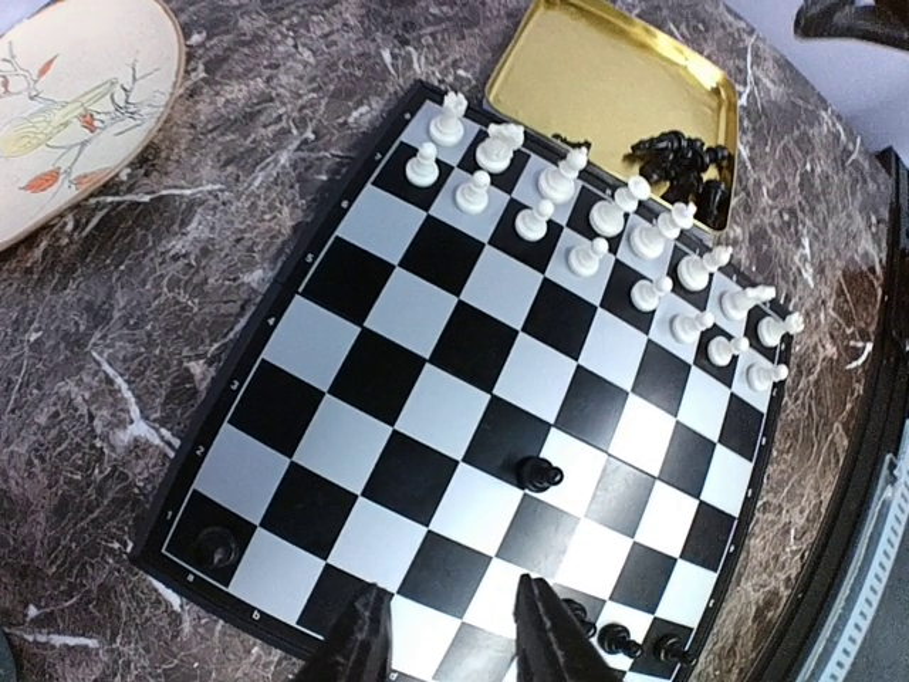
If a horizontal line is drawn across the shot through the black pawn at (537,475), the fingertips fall below it.
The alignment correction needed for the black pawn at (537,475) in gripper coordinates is 38 millimeters to the right and 46 millimeters down.
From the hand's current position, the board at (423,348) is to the left.
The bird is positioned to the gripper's left.
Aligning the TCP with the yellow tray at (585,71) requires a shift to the right.
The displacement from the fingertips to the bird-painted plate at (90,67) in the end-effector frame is 226 millimeters to the left, 158 millimeters up and 205 millimeters forward.
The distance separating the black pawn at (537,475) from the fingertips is 115 millimeters.
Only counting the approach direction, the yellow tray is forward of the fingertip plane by 281 millimeters.
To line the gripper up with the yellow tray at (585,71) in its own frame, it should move 95 millimeters to the right and 140 millimeters up.
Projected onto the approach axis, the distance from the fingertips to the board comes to 129 millimeters.
